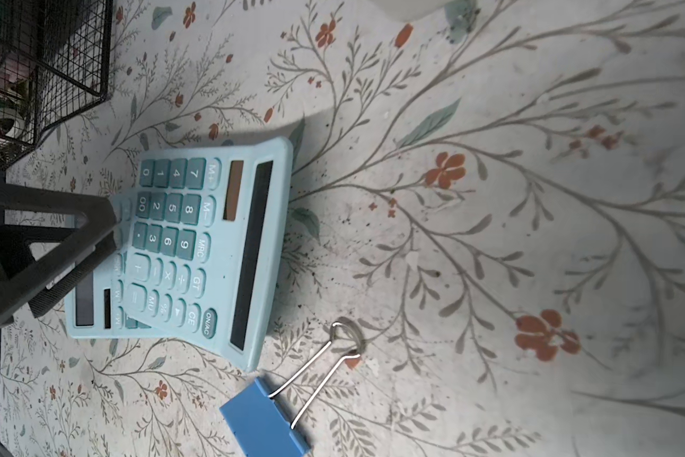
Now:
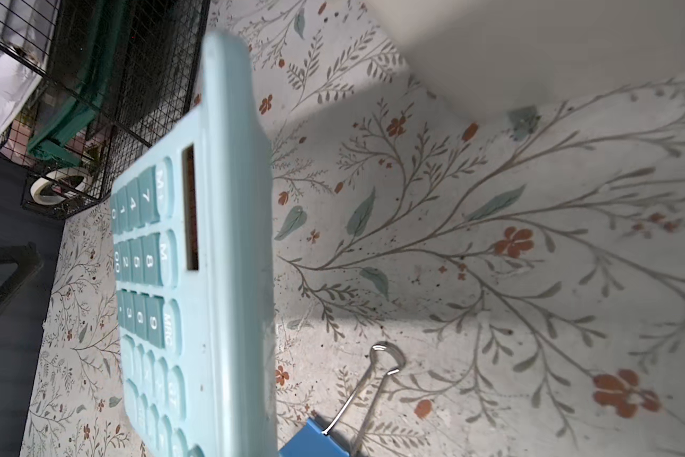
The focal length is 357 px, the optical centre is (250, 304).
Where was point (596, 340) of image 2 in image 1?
[522, 279]
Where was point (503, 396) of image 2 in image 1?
[428, 343]
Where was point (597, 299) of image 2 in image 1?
[526, 232]
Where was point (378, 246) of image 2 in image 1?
[308, 183]
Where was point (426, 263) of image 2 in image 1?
[356, 199]
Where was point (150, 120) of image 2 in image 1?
[70, 49]
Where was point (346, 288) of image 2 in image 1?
hidden
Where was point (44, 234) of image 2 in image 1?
out of view
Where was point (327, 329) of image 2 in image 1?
hidden
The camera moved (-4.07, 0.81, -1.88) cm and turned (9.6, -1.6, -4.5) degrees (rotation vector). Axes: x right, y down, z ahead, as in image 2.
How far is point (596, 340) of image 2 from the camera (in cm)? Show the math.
In image 1: (522, 279)
Lens distortion: small
With the camera's turn undone = (522, 279) rotated by (-9.6, 1.6, 4.5) degrees = (539, 362)
Disparity in x = 539 − 596 = -57 px
Pixels from centre = 539 − 250 = 289 px
Depth = (focal length × move right − pixels from centre × move ahead) ÷ disparity = (357 × (-4.07) − 289 × (-1.88)) ÷ (-57) = (-1452.99 − (-543.32)) ÷ (-57) = -909.67 ÷ (-57) = 16.0 cm
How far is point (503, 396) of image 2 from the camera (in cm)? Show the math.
In image 1: (428, 343)
Lens distortion: small
With the camera's turn undone = (428, 343) rotated by (-9.6, 1.6, 4.5) degrees = (441, 422)
Disparity in x = 441 − 503 = -62 px
Pixels from centre = 441 − 250 = 191 px
Depth = (focal length × move right − pixels from centre × move ahead) ÷ disparity = (357 × (-4.07) − 191 × (-1.88)) ÷ (-62) = (-1452.99 − (-359.08)) ÷ (-62) = -1093.91 ÷ (-62) = 17.6 cm
